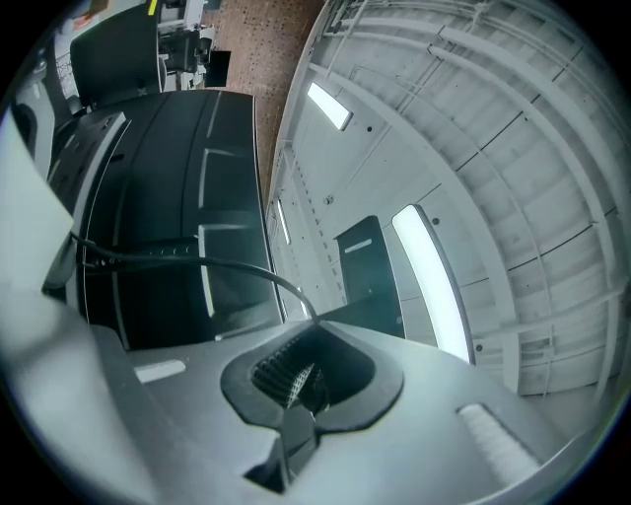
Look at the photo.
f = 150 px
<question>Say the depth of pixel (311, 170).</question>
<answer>95.7 in</answer>
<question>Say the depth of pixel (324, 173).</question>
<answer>82.2 in</answer>
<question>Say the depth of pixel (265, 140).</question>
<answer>111.1 in</answer>
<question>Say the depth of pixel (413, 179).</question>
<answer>39.6 in</answer>
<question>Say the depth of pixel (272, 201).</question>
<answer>156.8 in</answer>
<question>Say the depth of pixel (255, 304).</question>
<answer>8.2 in</answer>
